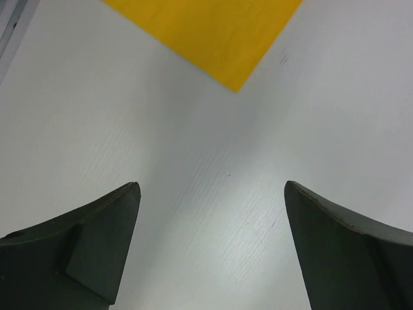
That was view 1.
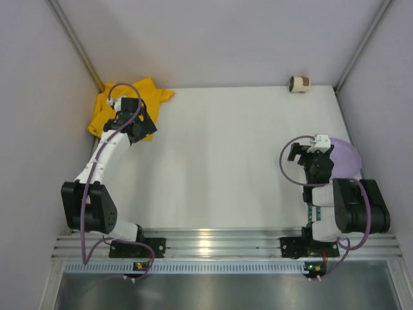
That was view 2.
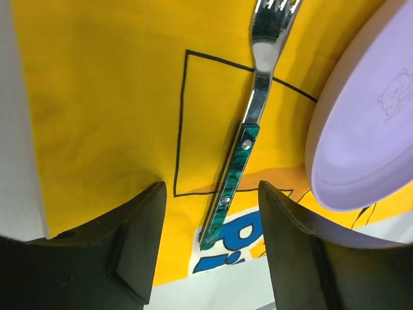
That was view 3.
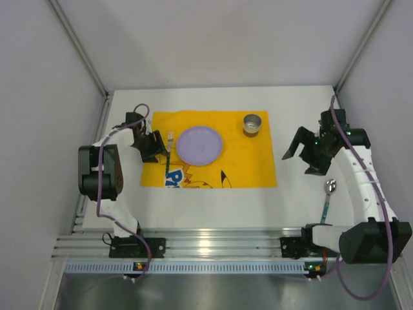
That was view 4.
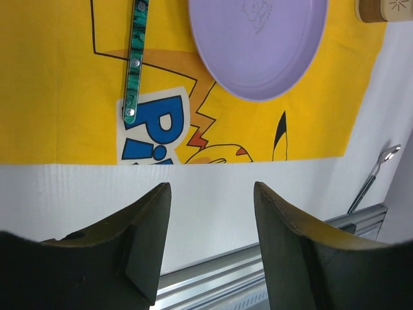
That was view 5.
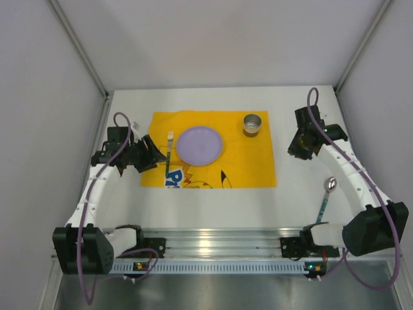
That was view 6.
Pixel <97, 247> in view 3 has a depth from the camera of 63 mm.
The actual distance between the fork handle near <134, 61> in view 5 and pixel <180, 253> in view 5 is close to 257 mm.
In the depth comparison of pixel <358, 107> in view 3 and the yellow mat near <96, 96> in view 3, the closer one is the yellow mat near <96, 96> in view 3.
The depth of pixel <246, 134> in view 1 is 296 mm.
